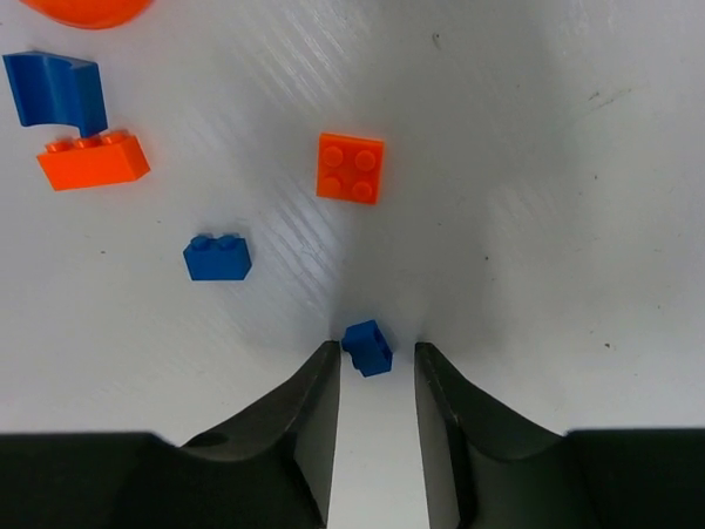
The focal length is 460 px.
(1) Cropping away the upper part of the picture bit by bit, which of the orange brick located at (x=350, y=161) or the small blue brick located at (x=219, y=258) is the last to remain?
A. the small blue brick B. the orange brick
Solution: A
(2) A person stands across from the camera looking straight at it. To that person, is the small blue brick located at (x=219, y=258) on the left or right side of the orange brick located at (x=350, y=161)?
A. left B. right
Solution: B
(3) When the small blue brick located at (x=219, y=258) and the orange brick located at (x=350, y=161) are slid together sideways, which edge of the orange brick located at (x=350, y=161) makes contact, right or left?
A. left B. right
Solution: A
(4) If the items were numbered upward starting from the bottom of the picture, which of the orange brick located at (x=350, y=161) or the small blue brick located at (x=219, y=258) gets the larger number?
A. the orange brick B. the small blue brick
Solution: A
